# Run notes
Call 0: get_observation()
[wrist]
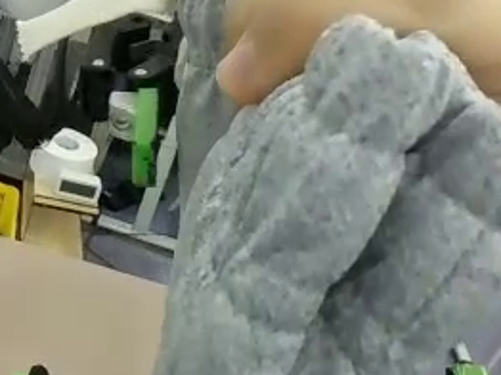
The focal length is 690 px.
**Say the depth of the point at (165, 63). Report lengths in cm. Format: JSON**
{"answer_cm": 28.1}

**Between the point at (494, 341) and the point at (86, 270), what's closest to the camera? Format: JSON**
{"answer": "point at (86, 270)"}

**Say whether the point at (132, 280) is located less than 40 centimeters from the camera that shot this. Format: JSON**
{"answer": false}

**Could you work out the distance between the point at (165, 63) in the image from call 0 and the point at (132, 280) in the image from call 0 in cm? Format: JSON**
{"answer_cm": 65.7}

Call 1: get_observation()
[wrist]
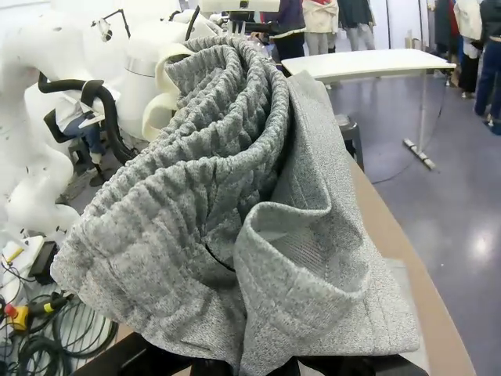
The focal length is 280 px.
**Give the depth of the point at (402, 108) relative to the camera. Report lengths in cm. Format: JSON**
{"answer_cm": 292.3}

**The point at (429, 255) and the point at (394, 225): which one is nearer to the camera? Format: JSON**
{"answer": "point at (394, 225)"}

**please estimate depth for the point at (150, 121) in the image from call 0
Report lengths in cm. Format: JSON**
{"answer_cm": 26.6}

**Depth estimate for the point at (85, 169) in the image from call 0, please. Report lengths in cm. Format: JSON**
{"answer_cm": 199.8}

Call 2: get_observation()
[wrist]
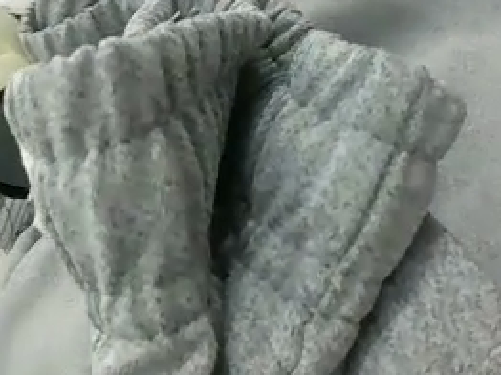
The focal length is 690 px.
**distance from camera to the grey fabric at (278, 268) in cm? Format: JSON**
{"answer_cm": 9.6}

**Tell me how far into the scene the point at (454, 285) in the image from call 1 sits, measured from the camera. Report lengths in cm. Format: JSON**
{"answer_cm": 119.1}

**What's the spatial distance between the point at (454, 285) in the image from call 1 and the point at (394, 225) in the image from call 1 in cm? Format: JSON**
{"answer_cm": 110.7}

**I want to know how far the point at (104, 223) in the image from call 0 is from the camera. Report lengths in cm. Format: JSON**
{"answer_cm": 259.4}

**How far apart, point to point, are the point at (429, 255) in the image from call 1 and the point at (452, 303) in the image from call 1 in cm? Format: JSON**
{"answer_cm": 34.3}

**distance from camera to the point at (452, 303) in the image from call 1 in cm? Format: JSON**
{"answer_cm": 111.5}

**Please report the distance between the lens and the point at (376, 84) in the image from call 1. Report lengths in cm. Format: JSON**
{"answer_cm": 369.4}

